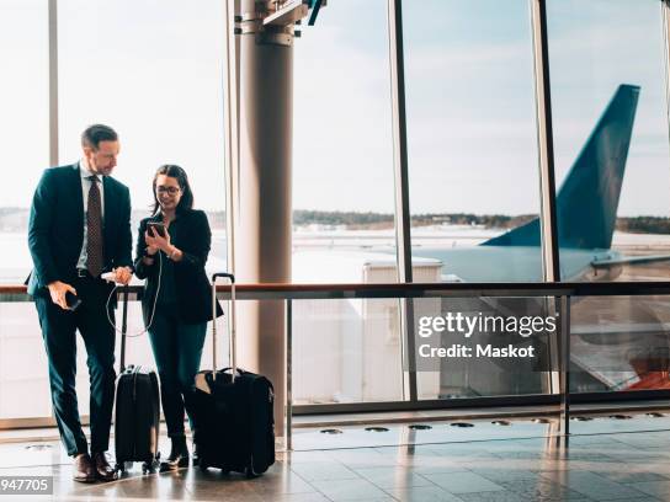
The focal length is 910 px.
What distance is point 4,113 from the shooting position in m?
5.67

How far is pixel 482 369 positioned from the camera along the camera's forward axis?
219 inches

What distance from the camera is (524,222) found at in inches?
264

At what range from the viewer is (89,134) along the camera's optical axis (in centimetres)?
415

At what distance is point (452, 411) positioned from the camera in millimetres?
5675

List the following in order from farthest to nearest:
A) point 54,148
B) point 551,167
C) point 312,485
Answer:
point 551,167 > point 54,148 > point 312,485

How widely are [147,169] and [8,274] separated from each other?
1095 millimetres

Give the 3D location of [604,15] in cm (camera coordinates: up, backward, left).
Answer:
(181, -697, -206)

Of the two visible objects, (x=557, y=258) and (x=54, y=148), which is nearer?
(x=54, y=148)

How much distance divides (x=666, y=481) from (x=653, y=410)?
1945 millimetres

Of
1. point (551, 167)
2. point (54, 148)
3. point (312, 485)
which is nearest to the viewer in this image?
point (312, 485)

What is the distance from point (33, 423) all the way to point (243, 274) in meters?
1.42

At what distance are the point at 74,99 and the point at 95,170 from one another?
1.75m

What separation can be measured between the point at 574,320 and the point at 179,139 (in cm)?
277

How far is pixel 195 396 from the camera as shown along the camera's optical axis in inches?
173

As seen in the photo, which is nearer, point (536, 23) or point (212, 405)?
point (212, 405)

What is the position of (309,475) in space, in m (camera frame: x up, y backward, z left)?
(-1.07, -4.34, 0.12)

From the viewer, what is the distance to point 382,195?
6.36 metres

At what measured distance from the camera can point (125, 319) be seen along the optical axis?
4.71 meters

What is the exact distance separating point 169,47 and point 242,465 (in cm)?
301

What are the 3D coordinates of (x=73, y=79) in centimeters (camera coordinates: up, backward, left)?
(109, -577, 166)

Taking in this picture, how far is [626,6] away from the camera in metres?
7.04
